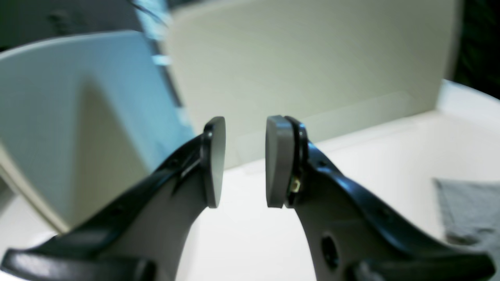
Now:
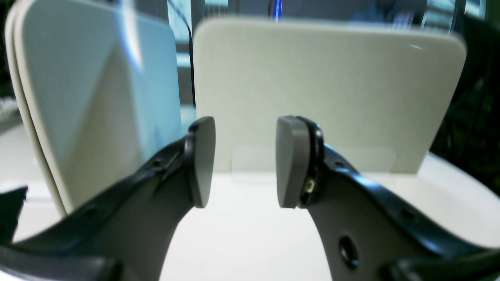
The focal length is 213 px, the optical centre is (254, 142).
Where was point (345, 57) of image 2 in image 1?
[329, 8]
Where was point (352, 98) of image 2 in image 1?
[347, 52]
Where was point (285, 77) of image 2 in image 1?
[269, 51]
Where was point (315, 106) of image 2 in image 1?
[309, 72]
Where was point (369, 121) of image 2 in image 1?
[372, 71]
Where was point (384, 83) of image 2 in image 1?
[381, 23]
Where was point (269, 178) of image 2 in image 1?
hidden
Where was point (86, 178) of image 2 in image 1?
hidden
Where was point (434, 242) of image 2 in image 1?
on the gripper
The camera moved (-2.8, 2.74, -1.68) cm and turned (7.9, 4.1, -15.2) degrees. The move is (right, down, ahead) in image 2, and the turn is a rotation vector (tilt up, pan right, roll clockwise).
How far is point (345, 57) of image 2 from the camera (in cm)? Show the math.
In image 1: (329, 8)
Lens distortion: small
Corrected for the turn = (329, 8) rotated by (-7.9, -4.1, 15.2) degrees = (334, 68)
Disparity in x = 334 - 345 = -11 px
Pixels from centre = 334 - 254 = 80 px
Depth = (focal length * move right - pixels from centre * move ahead) / disparity = (213 * (-2.8) - 80 * (-1.68)) / (-11) = (-596.4 - (-134.4)) / (-11) = -462 / (-11) = 42.0 cm
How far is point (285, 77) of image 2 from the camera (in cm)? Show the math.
In image 1: (269, 51)
Lens distortion: small
Corrected for the turn = (269, 51) rotated by (-7.9, -4.1, 15.2) degrees = (272, 89)
Disparity in x = 272 - 285 = -13 px
Pixels from centre = 272 - 254 = 18 px
Depth = (focal length * move right - pixels from centre * move ahead) / disparity = (213 * (-2.8) - 18 * (-1.68)) / (-13) = (-596.4 - (-30.24)) / (-13) = -566.16 / (-13) = 43.6 cm
